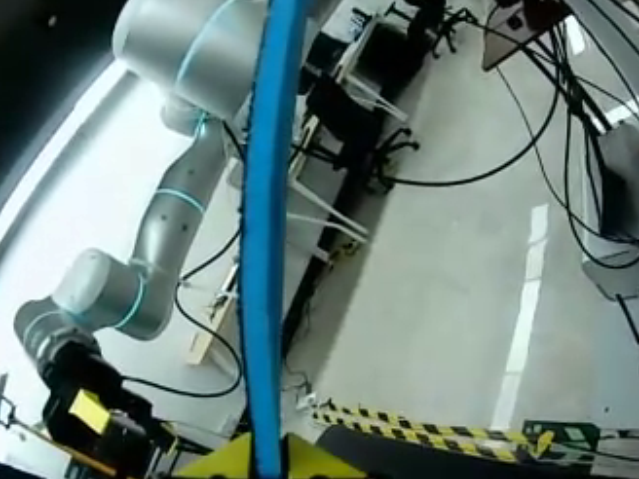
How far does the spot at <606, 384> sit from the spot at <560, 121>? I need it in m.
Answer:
roughly 1.34 metres
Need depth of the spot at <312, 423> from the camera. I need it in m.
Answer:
Maybe 2.30 metres.
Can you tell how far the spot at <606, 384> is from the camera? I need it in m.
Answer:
Roughly 0.87 metres from the viewpoint.
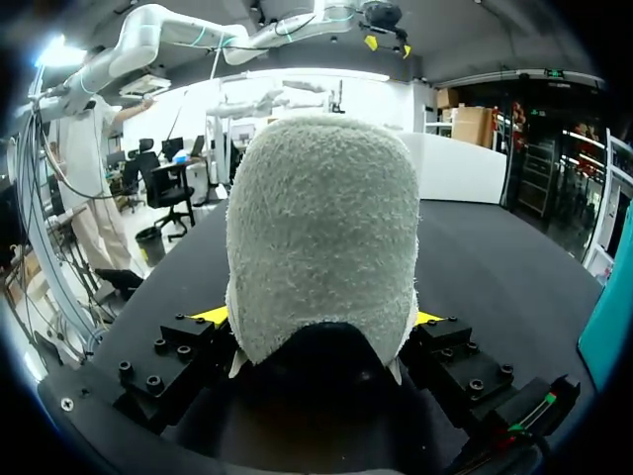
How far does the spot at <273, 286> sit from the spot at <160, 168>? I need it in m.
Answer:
roughly 2.06 metres
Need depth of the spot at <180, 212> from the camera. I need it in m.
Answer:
Maybe 2.12 metres.
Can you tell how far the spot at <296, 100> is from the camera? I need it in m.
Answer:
Roughly 2.10 metres from the viewpoint.
